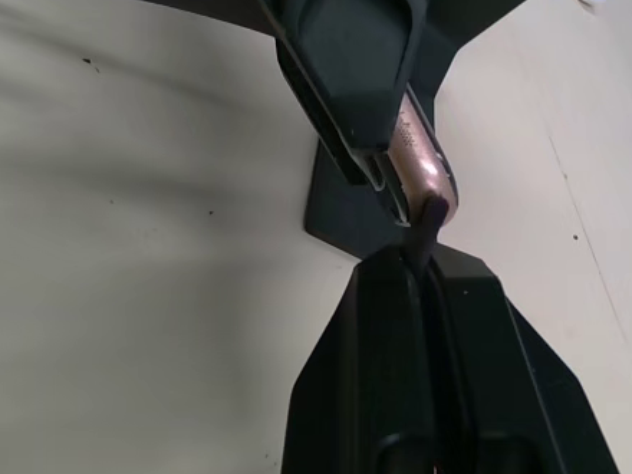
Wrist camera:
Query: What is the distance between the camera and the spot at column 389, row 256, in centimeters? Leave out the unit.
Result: 8.4
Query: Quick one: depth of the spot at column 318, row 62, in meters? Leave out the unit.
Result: 0.068
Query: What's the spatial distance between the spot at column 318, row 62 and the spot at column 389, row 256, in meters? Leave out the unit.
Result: 0.031
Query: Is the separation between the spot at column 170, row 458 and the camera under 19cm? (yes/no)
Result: yes
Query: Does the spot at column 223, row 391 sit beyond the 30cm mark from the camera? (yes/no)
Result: no
